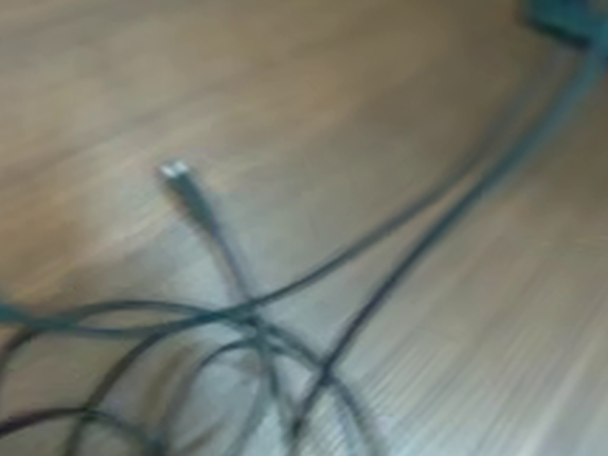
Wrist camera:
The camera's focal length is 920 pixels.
which farther the surface at x=508, y=454 or the surface at x=567, y=313:
The surface at x=567, y=313
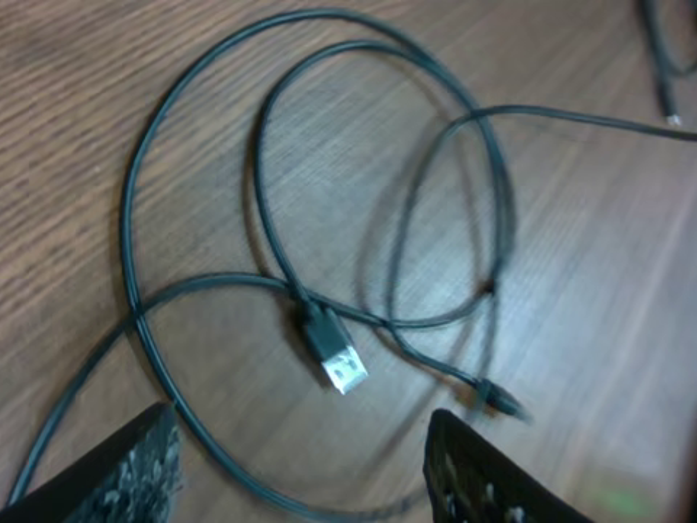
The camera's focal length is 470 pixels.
which farther the surface at x=506, y=119 or the surface at x=339, y=47:
The surface at x=506, y=119
